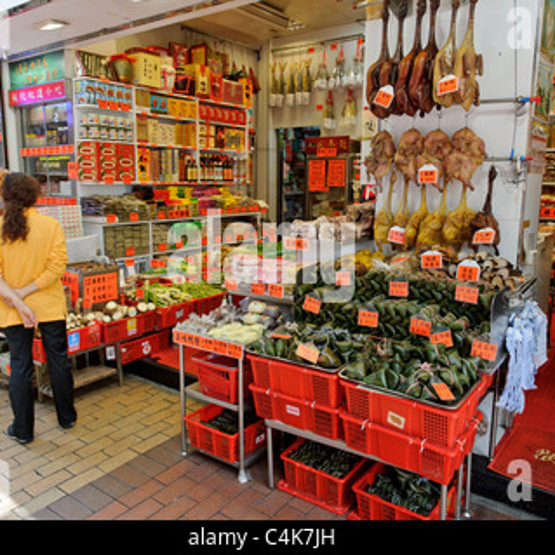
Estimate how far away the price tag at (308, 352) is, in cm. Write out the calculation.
Opposite edges: (297, 346), (319, 357)
Actual size ≈ 14.2 cm
Size in the image = √((319 − 297)² + (357 − 346)²) = 25 px
Focal length ≈ 500 px
Distance = focal length × actual size ÷ size in the image = 500 × 14.2 ÷ 25 = 284.0 cm
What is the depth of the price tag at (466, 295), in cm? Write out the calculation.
Opposite edges: (454, 292), (478, 296)
Actual size ≈ 15.1 cm
Size in the image = √((478 − 454)² + (296 − 292)²) = 24 px
Distance = focal length × actual size ÷ size in the image = 500 × 15.1 ÷ 24 = 314.6 cm
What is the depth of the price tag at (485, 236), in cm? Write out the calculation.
Opposite edges: (472, 236), (495, 236)
Actual size ≈ 16.7 cm
Size in the image = 495 − 472 = 23 px
Distance = focal length × actual size ÷ size in the image = 500 × 16.7 ÷ 23 = 363.0 cm
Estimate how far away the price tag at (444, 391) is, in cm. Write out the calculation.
Opposite edges: (431, 382), (455, 399)
Actual size ≈ 14.6 cm
Size in the image = √((455 − 431)² + (399 − 382)²) = 29 px
Distance = focal length × actual size ÷ size in the image = 500 × 14.6 ÷ 29 = 251.7 cm
